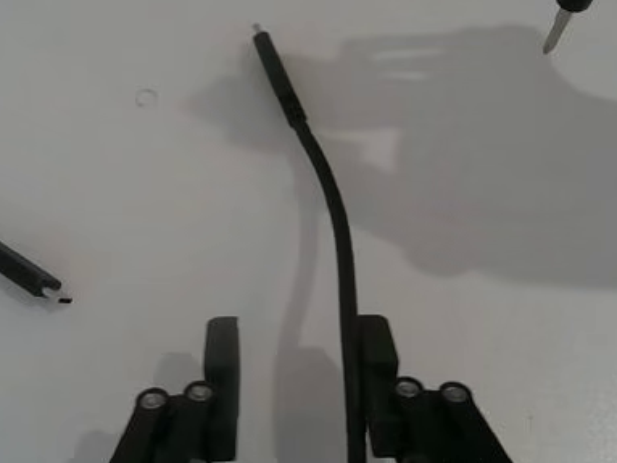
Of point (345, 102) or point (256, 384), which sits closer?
point (256, 384)

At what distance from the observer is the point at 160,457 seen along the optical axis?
0.428 ft

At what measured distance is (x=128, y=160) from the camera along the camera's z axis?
0.21 m

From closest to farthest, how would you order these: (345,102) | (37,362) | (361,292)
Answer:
1. (37,362)
2. (361,292)
3. (345,102)

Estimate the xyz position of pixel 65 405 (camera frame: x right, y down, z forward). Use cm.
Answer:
(-6.8, 4.9, 17.0)

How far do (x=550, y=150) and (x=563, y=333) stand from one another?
0.07 m

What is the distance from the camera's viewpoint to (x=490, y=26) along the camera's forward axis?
0.27 metres

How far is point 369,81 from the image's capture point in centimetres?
24.5

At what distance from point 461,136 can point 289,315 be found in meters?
0.10

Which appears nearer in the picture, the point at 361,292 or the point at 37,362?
the point at 37,362

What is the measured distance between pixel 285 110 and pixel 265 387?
0.10 metres

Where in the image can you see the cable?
[331, 196]

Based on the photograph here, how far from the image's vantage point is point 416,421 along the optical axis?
0.460ft

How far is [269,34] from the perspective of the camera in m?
0.24

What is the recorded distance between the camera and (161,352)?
0.594 ft

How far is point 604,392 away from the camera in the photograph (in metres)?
0.20

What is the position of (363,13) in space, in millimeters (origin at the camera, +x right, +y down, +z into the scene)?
(22, -87, 264)

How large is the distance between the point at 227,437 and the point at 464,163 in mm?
137
